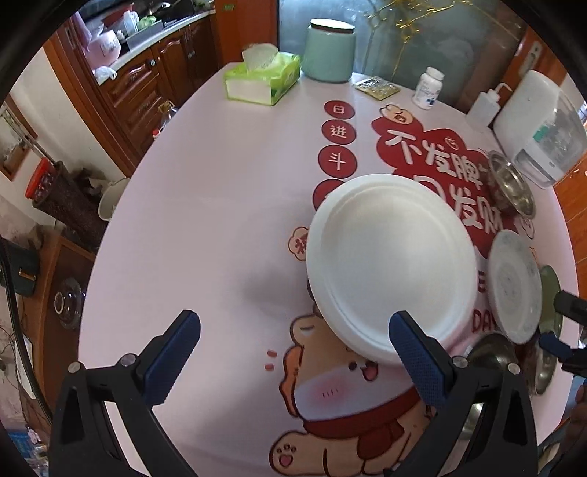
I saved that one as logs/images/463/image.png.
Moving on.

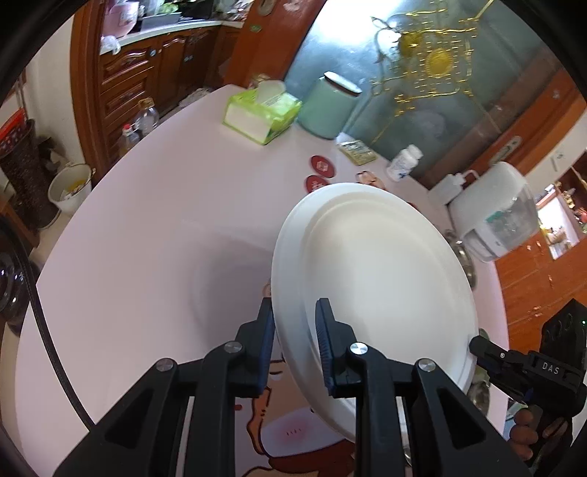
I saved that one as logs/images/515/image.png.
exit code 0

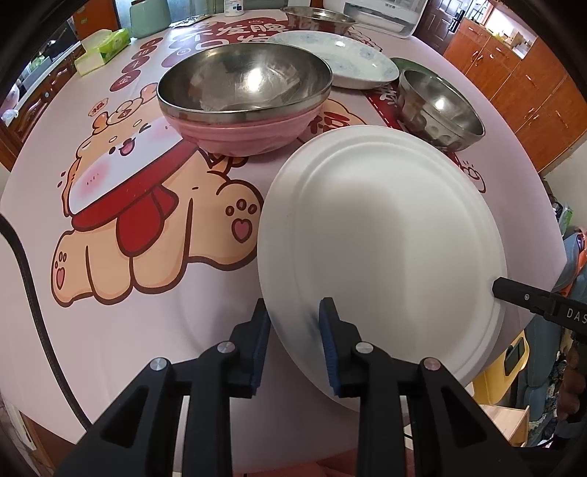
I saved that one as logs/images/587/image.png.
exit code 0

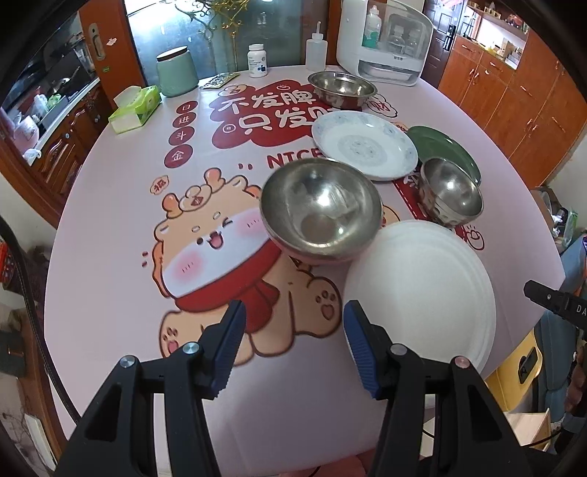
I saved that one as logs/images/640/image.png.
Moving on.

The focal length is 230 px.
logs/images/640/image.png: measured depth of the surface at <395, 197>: 30.1 centimetres
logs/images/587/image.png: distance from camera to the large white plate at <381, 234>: 15.2 centimetres
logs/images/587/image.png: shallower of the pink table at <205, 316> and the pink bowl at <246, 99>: the pink table
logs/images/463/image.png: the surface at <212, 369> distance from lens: 19.7 centimetres
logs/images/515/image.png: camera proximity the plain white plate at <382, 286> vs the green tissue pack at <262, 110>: the plain white plate
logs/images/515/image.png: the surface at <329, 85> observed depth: 36.4 centimetres
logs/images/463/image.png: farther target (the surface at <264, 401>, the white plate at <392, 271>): the white plate at <392, 271>
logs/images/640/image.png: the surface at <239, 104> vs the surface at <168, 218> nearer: the surface at <168, 218>
